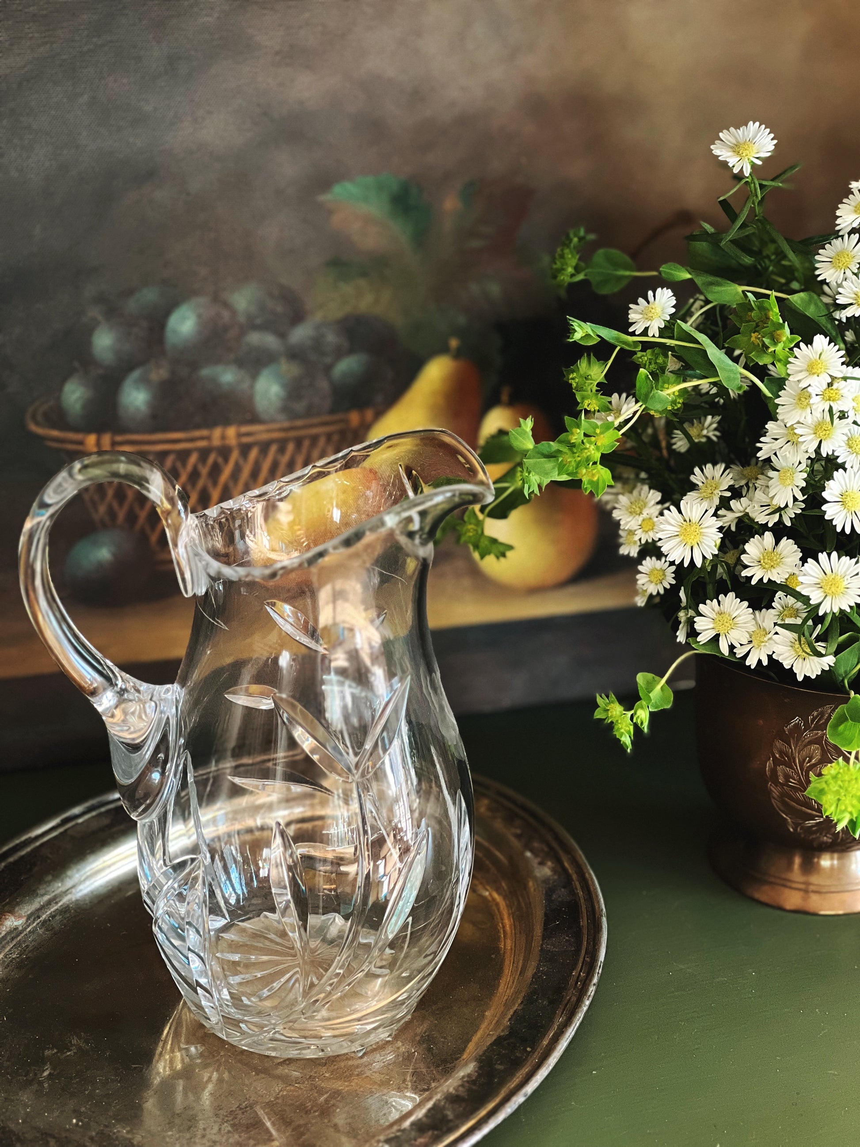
how long the glass pitcher handle in real life
(in inches)
About 5.1 in.
Determine the distance from the cut glass pitcher at pixel column 291, row 742 to the scalloped glass rim at pixel column 350, row 536. (in inches)
About 3.1 in.
How long is the scalloped glass rim at pixel column 350, row 536 at its longest point? (in inches)
About 4.3 in.
